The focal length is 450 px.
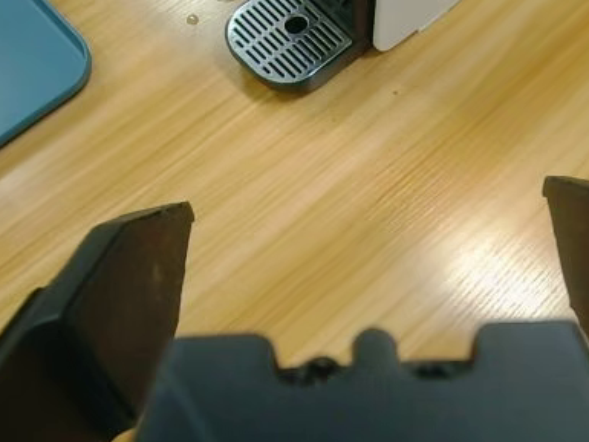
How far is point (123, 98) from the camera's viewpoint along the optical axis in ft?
1.26

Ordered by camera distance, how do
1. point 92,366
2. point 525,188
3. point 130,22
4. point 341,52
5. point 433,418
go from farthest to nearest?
point 130,22, point 341,52, point 525,188, point 92,366, point 433,418

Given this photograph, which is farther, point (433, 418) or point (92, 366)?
point (92, 366)

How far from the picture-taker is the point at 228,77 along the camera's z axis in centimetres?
38.2

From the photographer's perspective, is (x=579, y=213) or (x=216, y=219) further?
(x=216, y=219)

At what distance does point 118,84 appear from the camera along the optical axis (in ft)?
1.27

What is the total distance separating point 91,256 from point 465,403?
0.242ft

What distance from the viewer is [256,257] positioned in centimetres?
33.4

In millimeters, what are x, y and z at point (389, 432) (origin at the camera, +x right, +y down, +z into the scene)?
(10, 22, 47)

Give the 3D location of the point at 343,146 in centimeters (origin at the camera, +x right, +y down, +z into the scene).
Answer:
(3.8, -5.9, 35.5)

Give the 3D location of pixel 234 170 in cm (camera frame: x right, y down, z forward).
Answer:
(-4.4, -3.8, 35.7)

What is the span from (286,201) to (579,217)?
257 millimetres

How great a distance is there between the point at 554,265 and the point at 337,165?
0.588 feet

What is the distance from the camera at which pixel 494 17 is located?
15.05 inches

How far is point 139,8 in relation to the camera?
41.0 cm

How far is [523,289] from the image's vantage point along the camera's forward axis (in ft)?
1.01

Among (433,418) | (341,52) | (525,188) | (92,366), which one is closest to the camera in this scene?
(433,418)

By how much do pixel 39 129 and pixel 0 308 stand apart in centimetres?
13.6

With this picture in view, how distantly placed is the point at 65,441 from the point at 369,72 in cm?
34.7

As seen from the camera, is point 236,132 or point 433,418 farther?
point 236,132

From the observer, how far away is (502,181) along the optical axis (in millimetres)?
334

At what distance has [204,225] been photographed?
13.57 inches

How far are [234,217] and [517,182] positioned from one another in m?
0.22
